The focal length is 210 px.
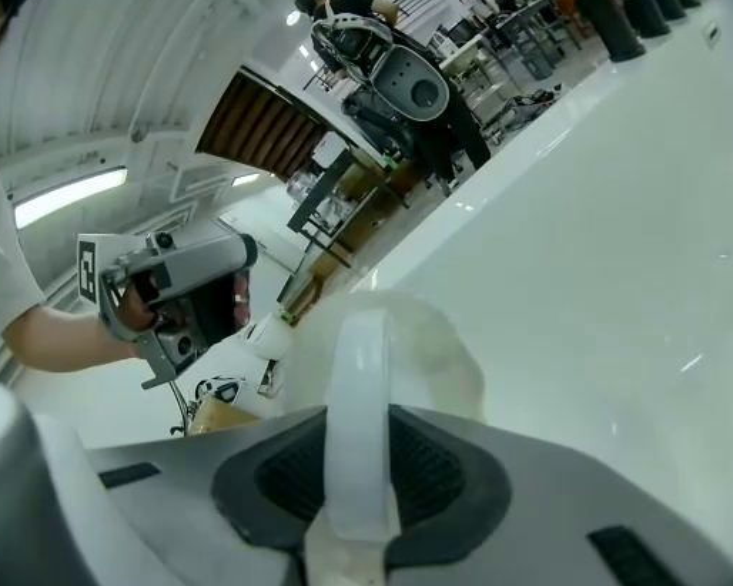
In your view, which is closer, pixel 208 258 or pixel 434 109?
pixel 208 258

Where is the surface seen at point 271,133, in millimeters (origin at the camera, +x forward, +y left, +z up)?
(2871, 1525, 2580)

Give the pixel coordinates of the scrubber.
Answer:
[431,352]

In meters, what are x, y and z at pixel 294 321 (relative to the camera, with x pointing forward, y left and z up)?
(2.897, 0.998, -0.395)

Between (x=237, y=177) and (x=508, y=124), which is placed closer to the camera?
(x=508, y=124)

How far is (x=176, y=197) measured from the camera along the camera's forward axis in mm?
2331

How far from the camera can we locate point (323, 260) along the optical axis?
9.143ft

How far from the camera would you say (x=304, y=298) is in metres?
2.908

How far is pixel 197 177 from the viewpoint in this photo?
2.609 meters

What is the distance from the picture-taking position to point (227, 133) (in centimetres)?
239.6

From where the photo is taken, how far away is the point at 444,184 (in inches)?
59.52

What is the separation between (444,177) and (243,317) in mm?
1742

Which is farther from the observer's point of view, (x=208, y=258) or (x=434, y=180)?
(x=434, y=180)

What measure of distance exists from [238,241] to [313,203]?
2081 mm

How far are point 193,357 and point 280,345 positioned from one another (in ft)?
8.636

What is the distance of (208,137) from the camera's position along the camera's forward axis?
2.222 meters

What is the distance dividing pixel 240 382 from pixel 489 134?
3029 millimetres

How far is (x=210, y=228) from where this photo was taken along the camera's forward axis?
3333mm
